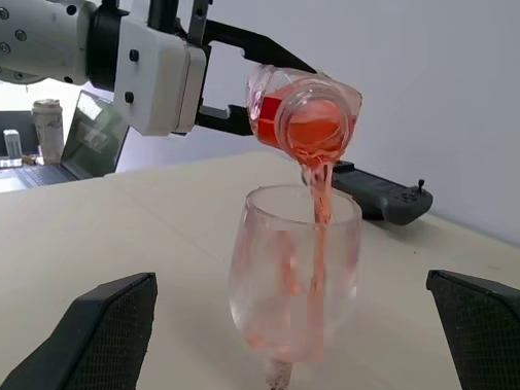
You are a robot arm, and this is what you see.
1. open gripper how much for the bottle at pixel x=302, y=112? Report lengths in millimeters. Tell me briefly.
About 47mm, judging by the image.
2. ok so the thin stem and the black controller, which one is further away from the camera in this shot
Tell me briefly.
The black controller is farther.
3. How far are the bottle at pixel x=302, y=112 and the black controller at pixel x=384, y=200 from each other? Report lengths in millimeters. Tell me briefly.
~390mm
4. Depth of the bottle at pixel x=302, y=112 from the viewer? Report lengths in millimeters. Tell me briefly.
It's 220mm away.
